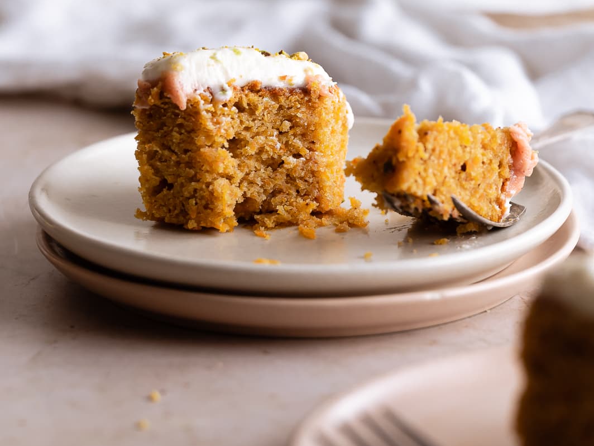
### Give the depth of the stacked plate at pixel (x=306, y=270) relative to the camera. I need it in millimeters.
481 millimeters.

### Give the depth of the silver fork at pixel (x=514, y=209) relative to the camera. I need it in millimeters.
553 millimeters.

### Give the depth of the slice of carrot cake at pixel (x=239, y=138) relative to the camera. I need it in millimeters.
557 millimeters.

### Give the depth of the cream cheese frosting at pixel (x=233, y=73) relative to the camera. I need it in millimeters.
550 millimeters.

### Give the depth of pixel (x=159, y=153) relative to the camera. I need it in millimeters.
554 millimeters.

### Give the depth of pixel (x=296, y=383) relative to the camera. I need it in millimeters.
477 millimeters.

